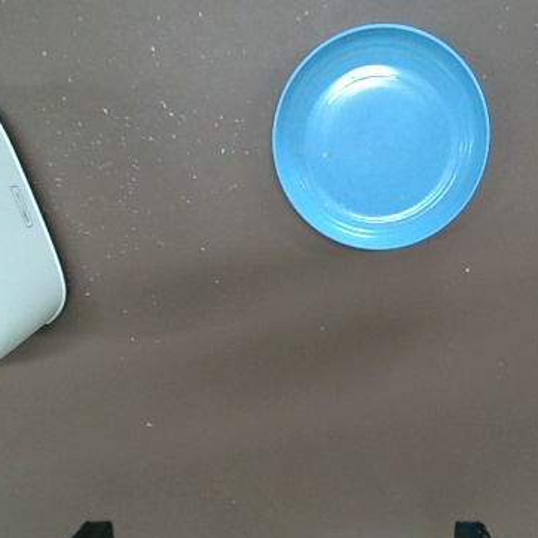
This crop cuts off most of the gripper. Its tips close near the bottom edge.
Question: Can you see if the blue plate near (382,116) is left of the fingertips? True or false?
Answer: false

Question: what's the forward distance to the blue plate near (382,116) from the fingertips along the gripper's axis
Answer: around 388 mm

